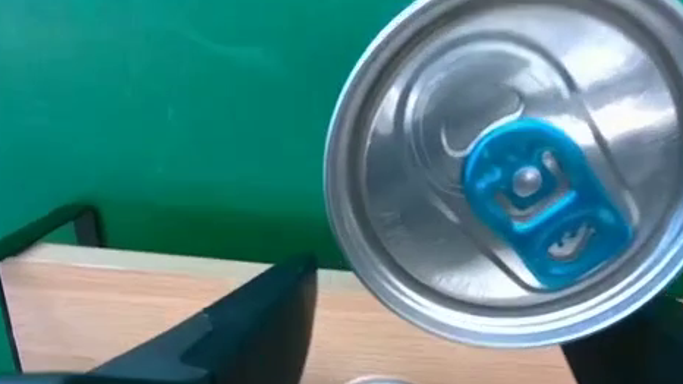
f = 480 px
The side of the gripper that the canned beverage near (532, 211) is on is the right.
